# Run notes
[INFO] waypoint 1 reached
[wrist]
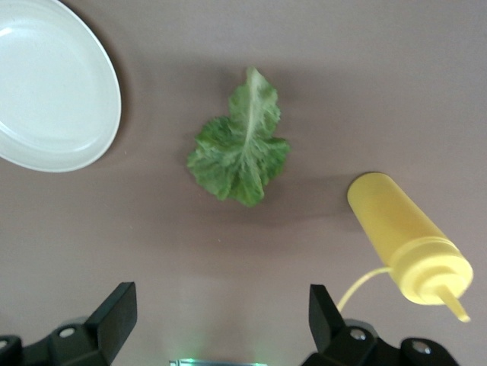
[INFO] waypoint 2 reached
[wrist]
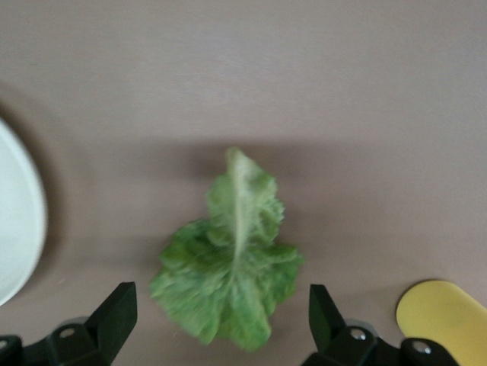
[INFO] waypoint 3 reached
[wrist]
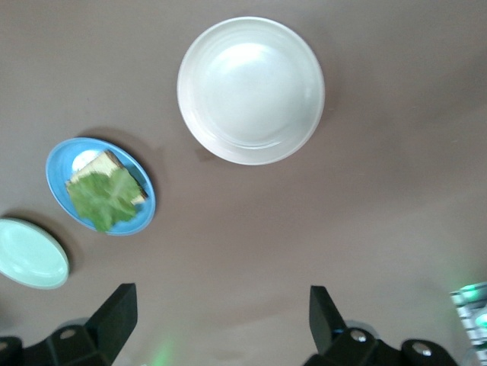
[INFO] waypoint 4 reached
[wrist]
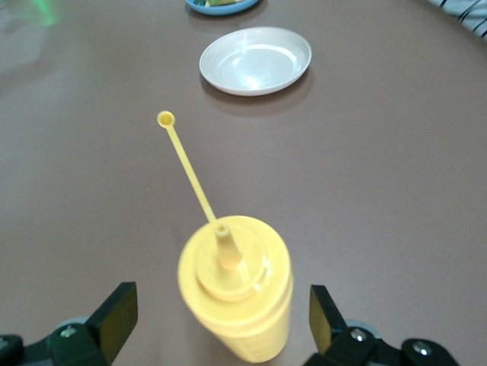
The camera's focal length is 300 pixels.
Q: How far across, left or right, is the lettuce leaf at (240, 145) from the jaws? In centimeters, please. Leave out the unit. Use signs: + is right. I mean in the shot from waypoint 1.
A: +0.7
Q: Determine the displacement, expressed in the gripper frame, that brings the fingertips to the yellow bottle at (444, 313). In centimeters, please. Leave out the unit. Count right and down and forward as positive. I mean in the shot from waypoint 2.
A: +16.8, +4.8, +5.8
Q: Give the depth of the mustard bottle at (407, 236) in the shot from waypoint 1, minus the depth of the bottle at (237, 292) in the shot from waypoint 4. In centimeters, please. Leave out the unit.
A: 14.0
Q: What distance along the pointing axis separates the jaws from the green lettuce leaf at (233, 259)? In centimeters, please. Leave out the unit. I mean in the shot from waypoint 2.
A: 7.5
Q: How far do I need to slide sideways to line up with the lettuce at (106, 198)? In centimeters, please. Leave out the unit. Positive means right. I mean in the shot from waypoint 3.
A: -23.1
